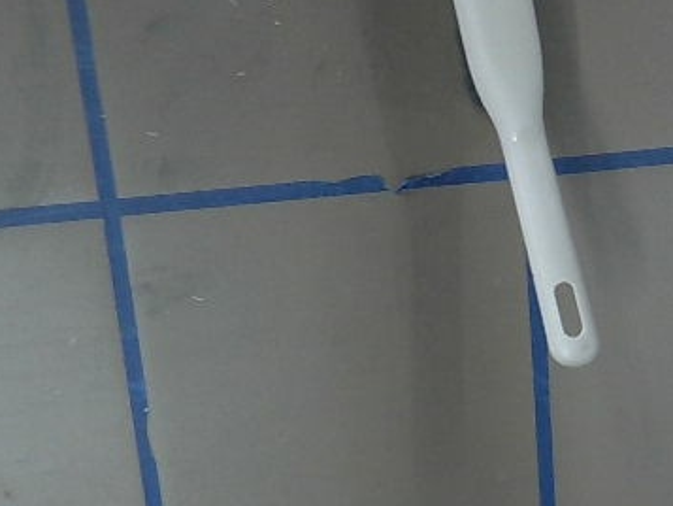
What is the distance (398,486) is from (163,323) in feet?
0.565

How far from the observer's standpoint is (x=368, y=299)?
51.3 centimetres

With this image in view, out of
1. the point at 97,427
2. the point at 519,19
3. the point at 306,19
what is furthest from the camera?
the point at 97,427

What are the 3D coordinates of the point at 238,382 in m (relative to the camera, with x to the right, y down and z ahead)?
(-0.057, 0.076, 0.520)

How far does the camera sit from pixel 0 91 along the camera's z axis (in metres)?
0.489

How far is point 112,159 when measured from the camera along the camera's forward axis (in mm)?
496

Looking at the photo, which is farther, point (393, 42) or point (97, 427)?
point (97, 427)

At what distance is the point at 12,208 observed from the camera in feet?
1.642

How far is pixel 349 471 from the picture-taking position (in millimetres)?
531

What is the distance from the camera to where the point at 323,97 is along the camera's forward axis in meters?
0.492

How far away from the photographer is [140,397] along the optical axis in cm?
52.1

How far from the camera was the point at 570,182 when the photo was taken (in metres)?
0.502

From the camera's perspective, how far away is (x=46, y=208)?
0.501 metres

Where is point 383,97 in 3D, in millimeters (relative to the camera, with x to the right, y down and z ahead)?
(27, -87, 492)

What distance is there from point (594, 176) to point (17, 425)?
365 millimetres

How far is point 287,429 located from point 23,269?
0.575ft

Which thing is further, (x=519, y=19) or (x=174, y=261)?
(x=174, y=261)

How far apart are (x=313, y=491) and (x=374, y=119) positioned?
0.742ft

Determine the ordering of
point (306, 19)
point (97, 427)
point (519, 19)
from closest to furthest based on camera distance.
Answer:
1. point (519, 19)
2. point (306, 19)
3. point (97, 427)

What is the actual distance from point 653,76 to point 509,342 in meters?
0.176

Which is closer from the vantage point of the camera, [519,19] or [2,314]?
[519,19]

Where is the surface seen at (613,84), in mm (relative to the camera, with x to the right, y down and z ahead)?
(159, -97, 492)

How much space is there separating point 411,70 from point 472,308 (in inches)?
5.61
